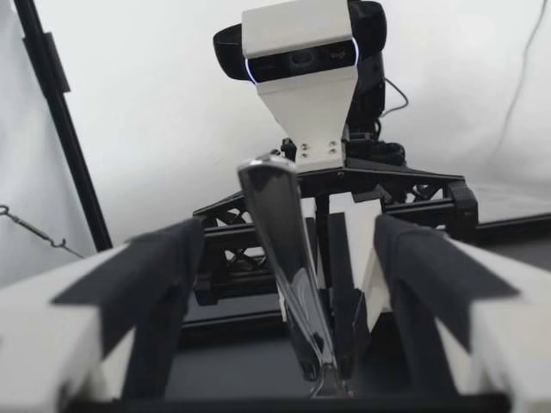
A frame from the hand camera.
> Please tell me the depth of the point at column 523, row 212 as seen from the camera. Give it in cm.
83.6 centimetres.
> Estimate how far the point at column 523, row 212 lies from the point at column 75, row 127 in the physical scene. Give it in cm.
69.0 centimetres.
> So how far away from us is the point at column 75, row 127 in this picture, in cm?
82.2 centimetres.
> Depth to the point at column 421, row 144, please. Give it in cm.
87.6 centimetres.
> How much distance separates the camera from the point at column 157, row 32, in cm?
78.1 centimetres.
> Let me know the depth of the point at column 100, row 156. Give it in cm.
84.4 centimetres.
